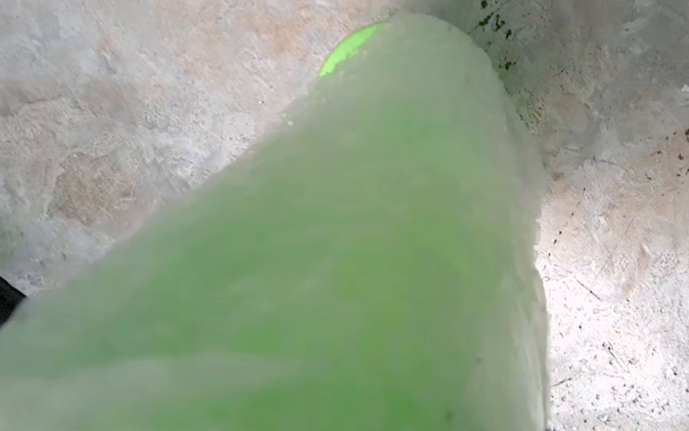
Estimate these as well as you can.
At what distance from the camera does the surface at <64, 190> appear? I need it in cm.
36.7 cm
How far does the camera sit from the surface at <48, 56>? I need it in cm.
34.8 cm
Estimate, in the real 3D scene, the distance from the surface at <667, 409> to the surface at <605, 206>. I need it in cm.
9.1 cm
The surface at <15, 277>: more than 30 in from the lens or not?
Nope
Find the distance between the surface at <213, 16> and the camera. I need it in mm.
286 mm
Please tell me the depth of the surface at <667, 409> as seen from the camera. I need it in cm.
21.4 cm
